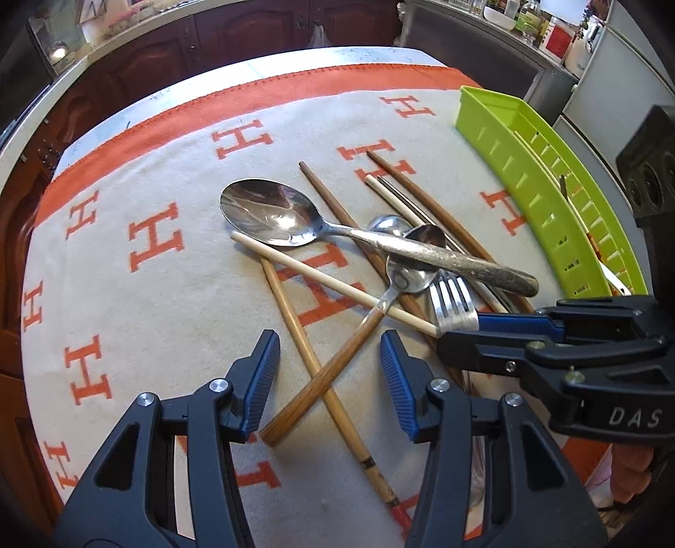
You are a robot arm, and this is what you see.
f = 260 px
Can you tell how far pixel (368, 138) is from the camera, in cm? Just the number.
Answer: 19.8
How much is the distance from the green tray at (544, 202) to the big spoon at (359, 235), in cm? Just the number.
Answer: 15.5
What's the distance to the wooden-handled spoon at (337, 362) from the camera position, in cm? Just the number.
Answer: 12.2
How far into the scene is the green tray at (544, 202), counting from the camera, in cm? Just the number.
Answer: 14.8
What's the distance to the white chopstick at (337, 287) from the camera position, in cm? Just the number.
Answer: 13.6
What depth would a depth sensor at the camera report for the big spoon at (359, 235), in cm? Just the number.
Answer: 14.7
